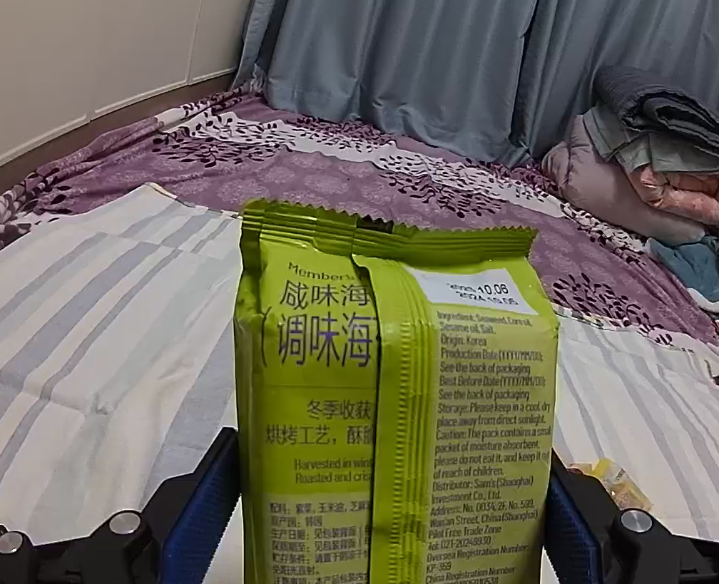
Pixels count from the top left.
I want to know how far pixel (65, 141) is from the camera. Use inches. Answer: 26.1 inches.
Which is more close to camera, pixel (582, 111) or pixel (589, 287)? Answer: Pixel (589, 287).
How far does the camera sit from pixel (83, 521) in inches? Answer: 7.3 inches.
Quick one: pixel (168, 48) nearer the lens than pixel (692, 90)? Answer: Yep.
